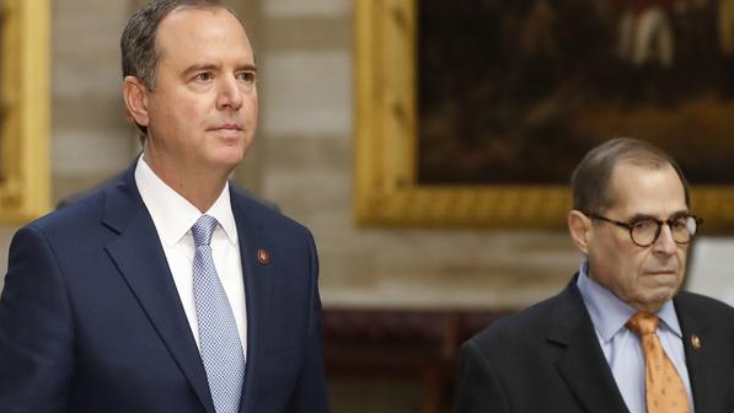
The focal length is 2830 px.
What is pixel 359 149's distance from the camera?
21.1 metres

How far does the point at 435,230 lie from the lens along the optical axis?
2130 centimetres

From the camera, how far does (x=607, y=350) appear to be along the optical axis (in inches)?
309

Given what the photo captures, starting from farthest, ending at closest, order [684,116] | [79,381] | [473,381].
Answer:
[684,116] > [473,381] > [79,381]

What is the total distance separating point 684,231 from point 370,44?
1364 cm

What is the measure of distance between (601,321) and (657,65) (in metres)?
13.0

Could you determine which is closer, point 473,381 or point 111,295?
point 111,295

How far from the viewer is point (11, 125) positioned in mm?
22096

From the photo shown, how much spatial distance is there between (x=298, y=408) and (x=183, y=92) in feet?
3.04

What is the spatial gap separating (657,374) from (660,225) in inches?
15.7

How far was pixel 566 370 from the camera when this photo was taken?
7.72 m

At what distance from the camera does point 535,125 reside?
21.0m

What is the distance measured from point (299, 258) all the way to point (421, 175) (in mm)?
14247

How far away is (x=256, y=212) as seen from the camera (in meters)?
7.06

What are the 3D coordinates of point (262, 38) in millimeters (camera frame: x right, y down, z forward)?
(-791, -1271, 21422)

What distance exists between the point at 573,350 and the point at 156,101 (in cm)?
179

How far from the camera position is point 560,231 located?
2097cm

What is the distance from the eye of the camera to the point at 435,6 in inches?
835

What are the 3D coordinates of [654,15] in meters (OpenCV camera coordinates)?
(2.11, -1.40, 20.78)

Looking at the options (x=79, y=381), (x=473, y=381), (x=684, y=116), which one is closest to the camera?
(x=79, y=381)

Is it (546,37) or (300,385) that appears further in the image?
(546,37)

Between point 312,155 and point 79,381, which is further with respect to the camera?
point 312,155

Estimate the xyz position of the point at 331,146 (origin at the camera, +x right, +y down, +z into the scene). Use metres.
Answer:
(-0.27, -0.45, 21.41)
